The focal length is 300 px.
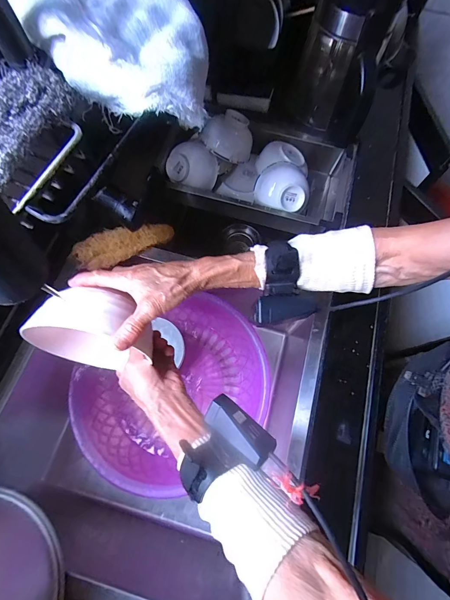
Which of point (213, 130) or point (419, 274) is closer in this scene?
point (419, 274)

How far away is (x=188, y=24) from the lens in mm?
296

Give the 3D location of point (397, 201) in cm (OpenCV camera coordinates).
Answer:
(41.9, -23.9, 70.8)

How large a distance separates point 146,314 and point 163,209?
15.55 inches

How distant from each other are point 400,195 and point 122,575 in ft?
2.862

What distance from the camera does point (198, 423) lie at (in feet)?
1.120

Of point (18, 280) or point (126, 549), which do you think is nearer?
point (18, 280)

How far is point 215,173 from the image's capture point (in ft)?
1.967

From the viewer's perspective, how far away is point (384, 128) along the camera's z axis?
2.526ft

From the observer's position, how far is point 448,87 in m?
0.948

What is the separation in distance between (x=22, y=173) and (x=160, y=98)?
149 millimetres

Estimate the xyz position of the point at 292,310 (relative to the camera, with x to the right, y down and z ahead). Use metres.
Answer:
(0.077, 0.010, 0.340)

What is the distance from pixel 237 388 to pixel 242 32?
0.695m

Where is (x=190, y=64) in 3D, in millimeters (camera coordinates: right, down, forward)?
(-34, -236, 294)

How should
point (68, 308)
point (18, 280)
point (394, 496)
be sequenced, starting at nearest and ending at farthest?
point (18, 280)
point (68, 308)
point (394, 496)

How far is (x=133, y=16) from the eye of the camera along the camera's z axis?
11.28 inches

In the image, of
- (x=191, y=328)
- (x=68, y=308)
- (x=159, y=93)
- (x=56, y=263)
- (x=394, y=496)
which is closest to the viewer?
(x=159, y=93)

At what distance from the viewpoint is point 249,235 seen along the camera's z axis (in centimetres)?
80.0

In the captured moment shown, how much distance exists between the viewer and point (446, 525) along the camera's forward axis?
309 millimetres

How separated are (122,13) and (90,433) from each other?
1.948ft

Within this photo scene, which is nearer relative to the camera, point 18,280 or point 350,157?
point 18,280

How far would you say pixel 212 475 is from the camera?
291 millimetres

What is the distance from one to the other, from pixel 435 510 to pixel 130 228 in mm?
523
